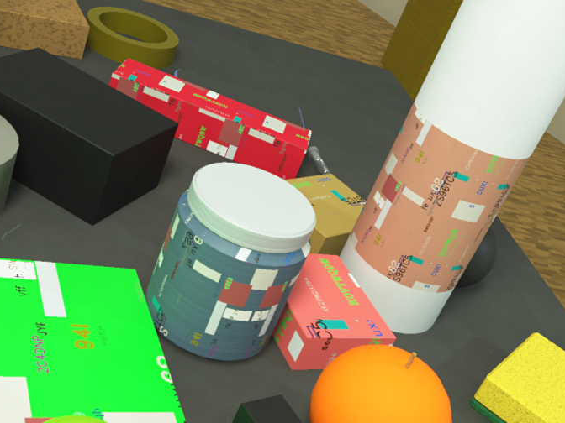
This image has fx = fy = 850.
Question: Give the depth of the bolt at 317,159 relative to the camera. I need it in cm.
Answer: The camera is 82.0 cm from the bolt at 317,159.

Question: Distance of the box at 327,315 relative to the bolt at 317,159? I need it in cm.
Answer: That's roughly 28.5 cm.

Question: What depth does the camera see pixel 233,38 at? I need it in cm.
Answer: The depth is 106.6 cm.

